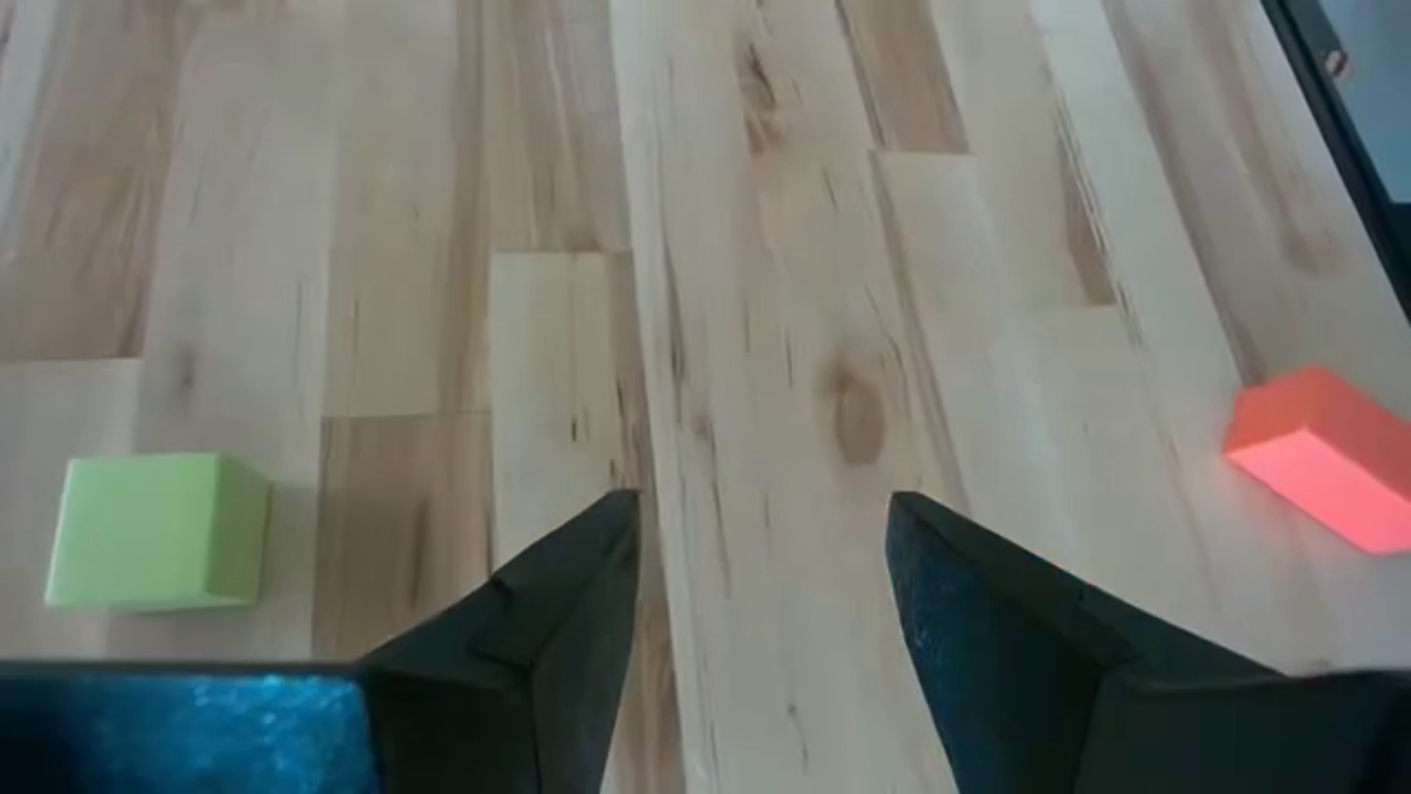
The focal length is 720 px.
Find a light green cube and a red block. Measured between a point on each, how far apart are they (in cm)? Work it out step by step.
Light green cube: pixel (155, 530), depth ≈ 14.6 cm
Red block: pixel (1323, 451), depth ≈ 21.9 cm
Difference in the image plane ≈ 30.5 cm
Depth difference = 21.9 - 14.6 = 7.3 cm
Distance = sqrt(difference in the image plane^2 + depth difference^2) = sqrt(30.5^2 + 7.3^2) = 31.4 cm
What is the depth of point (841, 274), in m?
0.236
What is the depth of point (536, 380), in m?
0.203
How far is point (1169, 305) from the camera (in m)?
0.261
